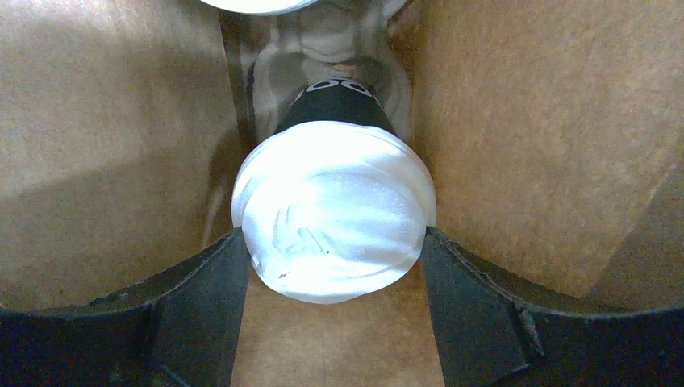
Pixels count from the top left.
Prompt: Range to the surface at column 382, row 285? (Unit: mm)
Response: Looks like 153 millimeters.

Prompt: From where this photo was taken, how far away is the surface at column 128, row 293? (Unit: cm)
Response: Its depth is about 7.9 centimeters.

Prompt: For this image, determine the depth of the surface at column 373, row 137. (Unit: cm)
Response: It's about 12.5 centimeters away.

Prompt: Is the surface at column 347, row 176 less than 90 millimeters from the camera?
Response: No.

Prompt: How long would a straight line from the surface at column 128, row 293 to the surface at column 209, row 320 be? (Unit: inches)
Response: Best guess: 1.0 inches.

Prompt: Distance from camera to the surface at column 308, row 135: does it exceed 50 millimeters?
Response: Yes.

